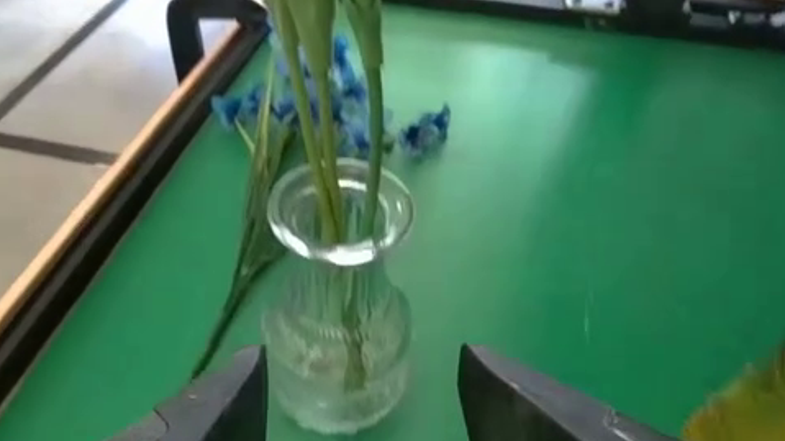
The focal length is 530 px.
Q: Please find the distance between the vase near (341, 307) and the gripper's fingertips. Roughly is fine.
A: That's about 0.09 metres.
